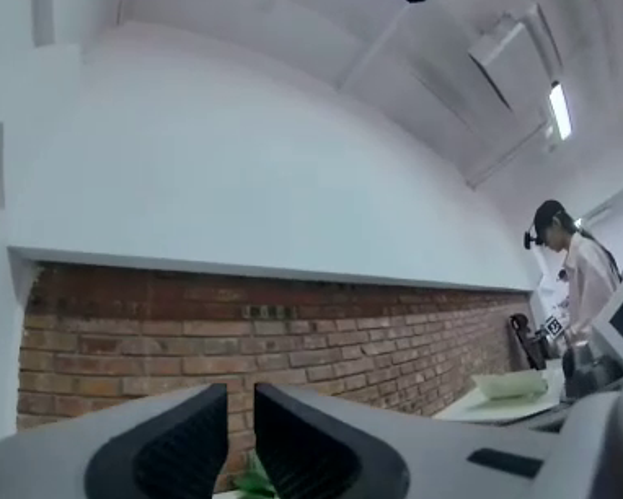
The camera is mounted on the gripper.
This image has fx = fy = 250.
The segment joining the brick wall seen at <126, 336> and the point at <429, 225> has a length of 1783 millimetres.
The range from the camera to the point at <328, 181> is 1172 millimetres.
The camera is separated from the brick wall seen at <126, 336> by 535 millimetres.
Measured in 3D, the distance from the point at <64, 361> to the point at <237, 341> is 527 millimetres.
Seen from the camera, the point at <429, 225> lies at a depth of 1673 millimetres.
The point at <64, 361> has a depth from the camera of 397 millimetres.
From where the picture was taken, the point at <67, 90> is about 524 millimetres away.
